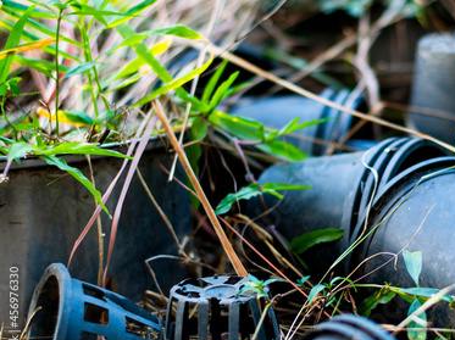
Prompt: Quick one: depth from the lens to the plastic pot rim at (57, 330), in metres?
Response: around 0.327 metres

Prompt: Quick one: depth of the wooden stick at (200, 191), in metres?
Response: around 0.394 metres

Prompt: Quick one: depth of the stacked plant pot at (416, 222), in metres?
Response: around 0.383 metres

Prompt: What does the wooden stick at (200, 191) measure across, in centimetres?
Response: around 0.3 centimetres

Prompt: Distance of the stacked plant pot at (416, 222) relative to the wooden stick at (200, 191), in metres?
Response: around 0.103 metres

